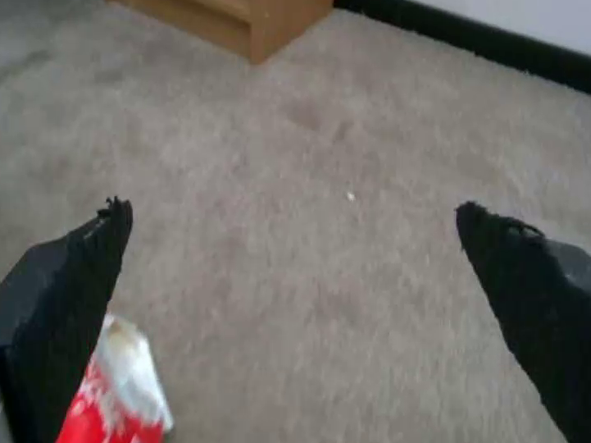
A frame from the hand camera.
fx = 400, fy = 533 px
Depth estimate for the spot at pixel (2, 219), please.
16.1in.

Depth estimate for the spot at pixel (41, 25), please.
27.9in.

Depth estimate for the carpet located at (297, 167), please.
20.7in.

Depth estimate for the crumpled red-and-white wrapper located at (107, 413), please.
10.9in.

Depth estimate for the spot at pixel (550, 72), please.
30.4in.

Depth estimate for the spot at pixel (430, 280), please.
16.9in.

